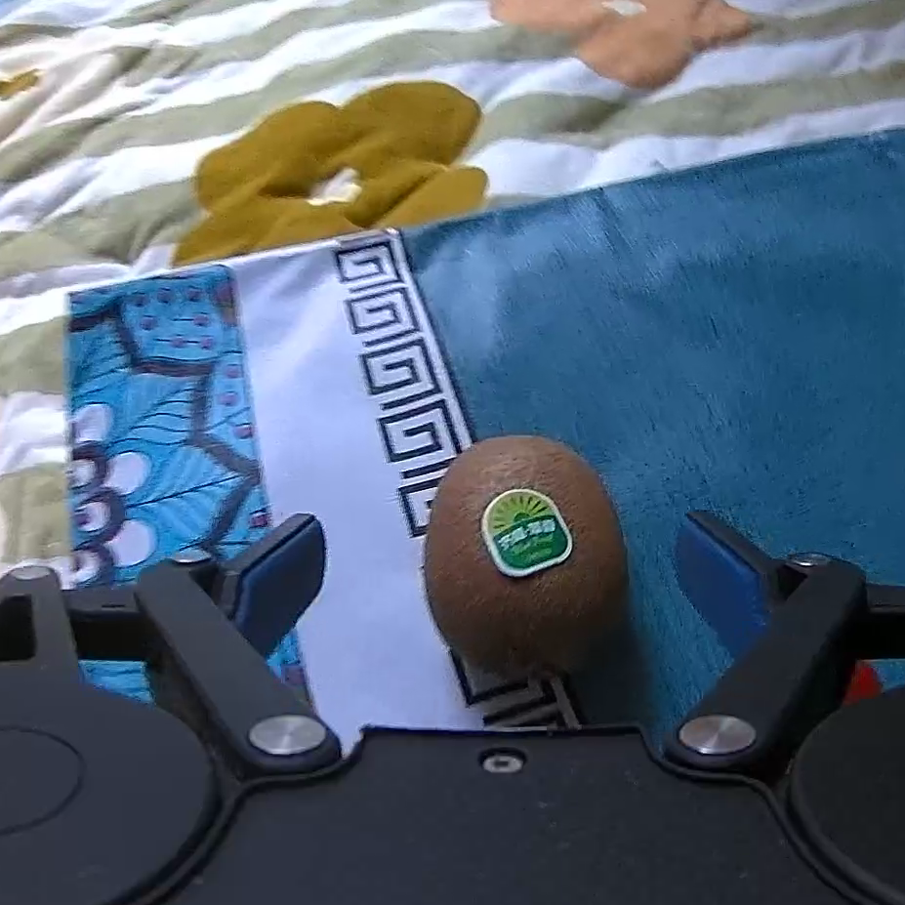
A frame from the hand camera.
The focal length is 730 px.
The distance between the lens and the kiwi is 16 centimetres.
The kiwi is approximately 5 centimetres in width.
